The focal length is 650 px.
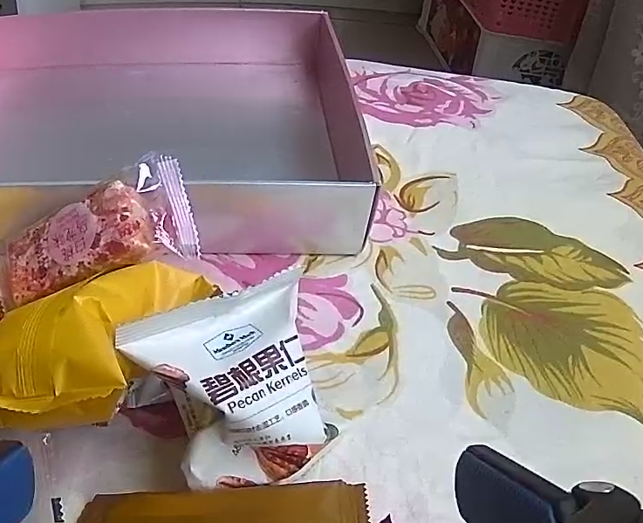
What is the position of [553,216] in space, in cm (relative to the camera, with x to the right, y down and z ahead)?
(14.4, -2.9, 38.5)

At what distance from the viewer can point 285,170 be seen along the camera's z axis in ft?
1.236

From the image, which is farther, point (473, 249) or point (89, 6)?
point (89, 6)

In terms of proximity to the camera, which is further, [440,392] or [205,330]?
[440,392]

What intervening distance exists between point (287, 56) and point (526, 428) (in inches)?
12.18

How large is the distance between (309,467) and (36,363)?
0.117m

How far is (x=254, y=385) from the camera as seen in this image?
0.217 m

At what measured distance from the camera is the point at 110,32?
42.5 centimetres

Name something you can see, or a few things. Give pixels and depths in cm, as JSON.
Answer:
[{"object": "white pecan packet", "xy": [259, 368], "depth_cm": 22.1}, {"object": "empty pink box", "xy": [146, 62], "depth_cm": 44.4}, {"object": "floral tablecloth", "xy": [556, 341], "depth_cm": 31.6}]

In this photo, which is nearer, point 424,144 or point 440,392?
point 440,392

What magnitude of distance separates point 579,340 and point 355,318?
120mm

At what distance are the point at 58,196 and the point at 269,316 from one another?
0.122 m

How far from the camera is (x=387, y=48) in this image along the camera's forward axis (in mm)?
1211

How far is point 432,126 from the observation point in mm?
434

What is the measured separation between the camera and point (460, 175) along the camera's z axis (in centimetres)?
39.8

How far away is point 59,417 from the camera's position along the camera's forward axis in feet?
0.587

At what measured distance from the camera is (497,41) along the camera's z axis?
0.989 metres

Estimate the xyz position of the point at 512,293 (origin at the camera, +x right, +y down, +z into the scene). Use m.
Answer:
(0.102, 0.016, 0.335)
